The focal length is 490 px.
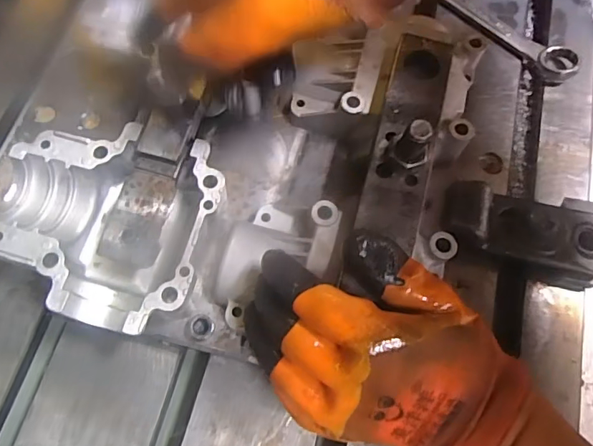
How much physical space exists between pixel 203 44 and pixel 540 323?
0.319 metres

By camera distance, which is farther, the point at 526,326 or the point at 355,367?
the point at 526,326

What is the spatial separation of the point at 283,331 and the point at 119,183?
0.175m

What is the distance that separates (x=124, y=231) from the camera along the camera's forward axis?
0.308 metres

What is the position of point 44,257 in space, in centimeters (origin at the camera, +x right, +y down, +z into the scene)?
(-16.0, 2.2, 30.2)

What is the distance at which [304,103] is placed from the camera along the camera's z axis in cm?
38.3

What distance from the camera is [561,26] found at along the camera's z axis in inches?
18.81

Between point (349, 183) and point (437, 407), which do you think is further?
point (349, 183)

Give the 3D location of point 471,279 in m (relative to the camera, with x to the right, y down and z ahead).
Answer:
(0.137, 0.044, 0.389)

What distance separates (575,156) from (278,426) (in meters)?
0.330

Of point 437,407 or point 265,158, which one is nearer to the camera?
point 437,407

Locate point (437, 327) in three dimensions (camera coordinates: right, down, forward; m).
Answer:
(0.073, 0.053, 0.256)

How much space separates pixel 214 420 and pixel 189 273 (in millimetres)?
109

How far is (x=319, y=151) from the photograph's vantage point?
1.267 feet

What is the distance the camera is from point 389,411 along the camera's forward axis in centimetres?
25.7

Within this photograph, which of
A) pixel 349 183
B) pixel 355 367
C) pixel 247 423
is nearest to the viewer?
pixel 355 367

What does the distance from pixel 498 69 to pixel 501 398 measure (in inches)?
12.38

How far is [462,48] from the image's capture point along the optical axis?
1.271 ft

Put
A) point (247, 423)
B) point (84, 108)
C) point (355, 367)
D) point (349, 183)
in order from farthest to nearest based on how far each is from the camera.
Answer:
1. point (84, 108)
2. point (349, 183)
3. point (247, 423)
4. point (355, 367)

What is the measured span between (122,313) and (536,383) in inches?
11.71

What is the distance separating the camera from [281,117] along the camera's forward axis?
0.391 m

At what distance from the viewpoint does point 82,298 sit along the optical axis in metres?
0.308

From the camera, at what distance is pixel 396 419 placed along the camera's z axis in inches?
10.12
